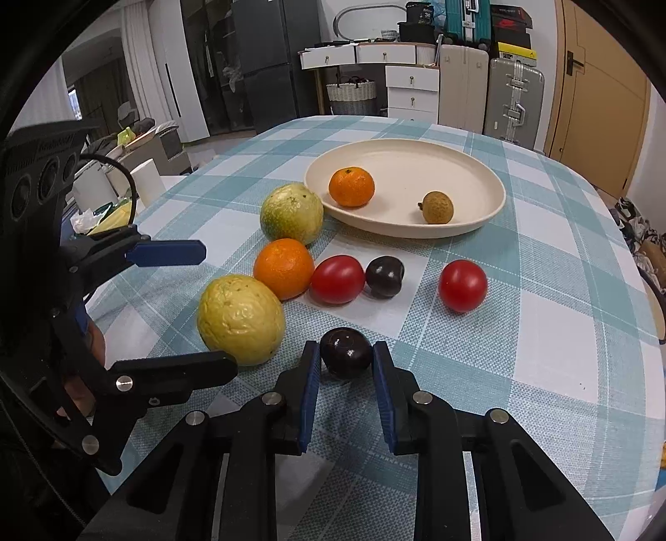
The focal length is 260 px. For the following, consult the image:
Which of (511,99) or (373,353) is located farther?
(511,99)

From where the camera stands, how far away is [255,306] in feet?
0.357

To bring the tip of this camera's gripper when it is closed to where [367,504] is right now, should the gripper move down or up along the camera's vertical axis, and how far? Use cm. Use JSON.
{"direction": "down", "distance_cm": 5.8}

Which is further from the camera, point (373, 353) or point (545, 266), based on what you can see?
point (545, 266)

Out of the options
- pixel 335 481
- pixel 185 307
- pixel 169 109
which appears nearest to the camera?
pixel 335 481

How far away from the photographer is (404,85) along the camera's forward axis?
118.7 centimetres

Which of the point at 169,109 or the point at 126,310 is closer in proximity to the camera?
the point at 126,310

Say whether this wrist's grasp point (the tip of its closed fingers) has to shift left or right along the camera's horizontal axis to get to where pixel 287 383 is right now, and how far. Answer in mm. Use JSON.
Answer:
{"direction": "left", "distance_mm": 21}

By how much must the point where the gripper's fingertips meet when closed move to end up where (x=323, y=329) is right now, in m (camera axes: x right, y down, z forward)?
(-0.014, -0.013, 0.014)

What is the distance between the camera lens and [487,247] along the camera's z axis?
0.574 feet

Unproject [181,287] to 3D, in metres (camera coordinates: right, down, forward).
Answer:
(-0.133, 0.000, 0.176)

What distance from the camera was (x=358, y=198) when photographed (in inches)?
7.70

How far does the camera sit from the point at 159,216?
10.61 inches

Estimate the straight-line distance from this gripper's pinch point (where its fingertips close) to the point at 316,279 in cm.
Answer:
4.6

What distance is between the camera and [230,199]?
10.27 inches

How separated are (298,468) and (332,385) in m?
0.046

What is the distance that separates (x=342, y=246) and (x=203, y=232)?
14.6cm

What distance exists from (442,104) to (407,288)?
5.276 feet

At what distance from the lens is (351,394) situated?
11.7 centimetres

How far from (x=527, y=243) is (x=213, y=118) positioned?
291.6 centimetres

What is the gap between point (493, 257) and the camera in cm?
16.8

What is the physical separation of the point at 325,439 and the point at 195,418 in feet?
0.209

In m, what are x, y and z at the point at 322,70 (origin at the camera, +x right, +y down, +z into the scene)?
(-0.168, -1.601, 1.363)

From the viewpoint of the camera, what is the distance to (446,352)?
12.6 centimetres

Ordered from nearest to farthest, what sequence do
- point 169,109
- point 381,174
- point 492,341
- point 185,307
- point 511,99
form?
1. point 492,341
2. point 185,307
3. point 381,174
4. point 511,99
5. point 169,109

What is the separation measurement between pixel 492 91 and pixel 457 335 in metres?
1.593

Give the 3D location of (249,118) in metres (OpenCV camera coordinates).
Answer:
(-0.880, -1.552, 1.840)
